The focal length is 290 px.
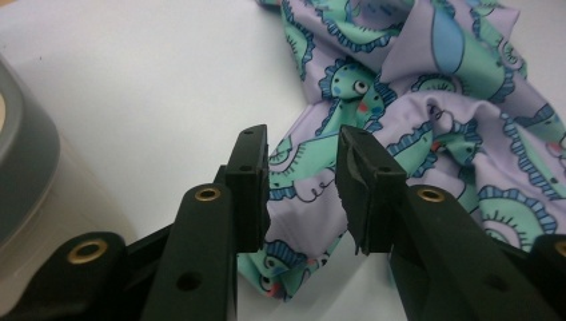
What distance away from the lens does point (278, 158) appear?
6.55 inches

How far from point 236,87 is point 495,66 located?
157 millimetres

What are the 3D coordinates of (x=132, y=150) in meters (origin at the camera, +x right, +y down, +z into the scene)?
(-0.095, -0.007, 0.183)

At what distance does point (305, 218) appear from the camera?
13.1cm

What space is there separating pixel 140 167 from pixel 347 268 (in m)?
0.131

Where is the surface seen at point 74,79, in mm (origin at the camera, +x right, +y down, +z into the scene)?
(-165, -64, 227)

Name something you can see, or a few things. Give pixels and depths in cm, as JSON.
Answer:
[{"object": "cloth", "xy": [414, 100], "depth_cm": 15.2}]

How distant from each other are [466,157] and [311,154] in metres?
0.080

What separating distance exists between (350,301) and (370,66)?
135mm

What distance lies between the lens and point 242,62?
0.741 ft

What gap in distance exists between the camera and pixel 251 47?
0.235 m

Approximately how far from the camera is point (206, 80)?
0.216m

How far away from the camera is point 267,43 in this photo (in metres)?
0.236

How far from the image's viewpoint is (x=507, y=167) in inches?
5.87

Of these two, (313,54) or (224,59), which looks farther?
(224,59)

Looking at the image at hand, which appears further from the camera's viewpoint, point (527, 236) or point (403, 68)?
point (403, 68)

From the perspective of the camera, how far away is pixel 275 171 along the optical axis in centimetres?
15.8

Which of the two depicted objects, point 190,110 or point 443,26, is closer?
point 443,26
